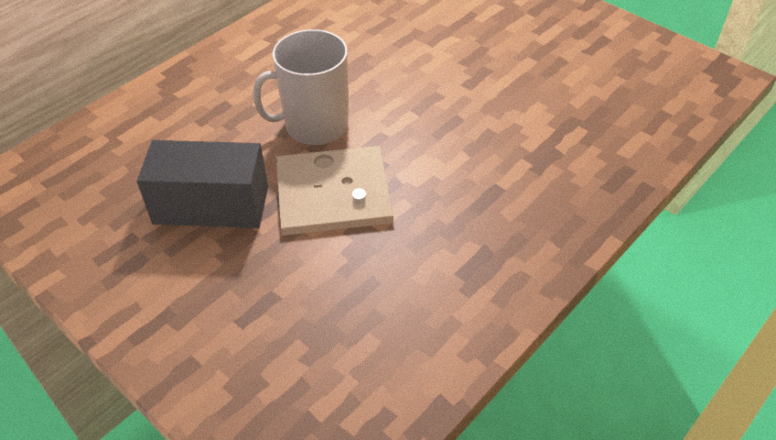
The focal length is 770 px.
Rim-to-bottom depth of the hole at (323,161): 6 mm
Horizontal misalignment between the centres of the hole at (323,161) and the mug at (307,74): 91 mm
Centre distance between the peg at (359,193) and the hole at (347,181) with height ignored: 36 mm
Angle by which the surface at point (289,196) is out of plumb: 90 deg
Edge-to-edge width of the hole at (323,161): 26 mm
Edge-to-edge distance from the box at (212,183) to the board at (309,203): 13 mm
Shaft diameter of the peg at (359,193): 16 mm
